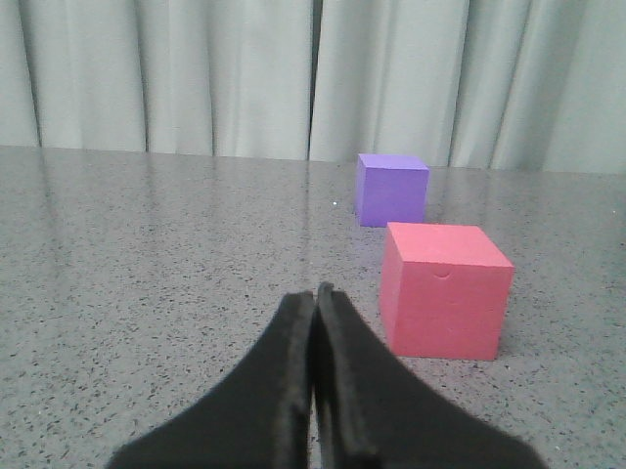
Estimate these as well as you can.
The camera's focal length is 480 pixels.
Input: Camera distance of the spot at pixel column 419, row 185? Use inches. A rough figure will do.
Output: Roughly 18 inches
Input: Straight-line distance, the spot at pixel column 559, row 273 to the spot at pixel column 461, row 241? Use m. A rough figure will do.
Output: Roughly 0.16 metres
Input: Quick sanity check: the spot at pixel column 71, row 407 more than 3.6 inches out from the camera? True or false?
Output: True
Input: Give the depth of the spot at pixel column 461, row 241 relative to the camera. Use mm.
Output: Roughly 285 millimetres
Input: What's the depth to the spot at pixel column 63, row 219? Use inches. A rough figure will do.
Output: Roughly 18 inches
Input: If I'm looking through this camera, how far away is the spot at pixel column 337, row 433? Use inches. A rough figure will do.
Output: Roughly 3 inches
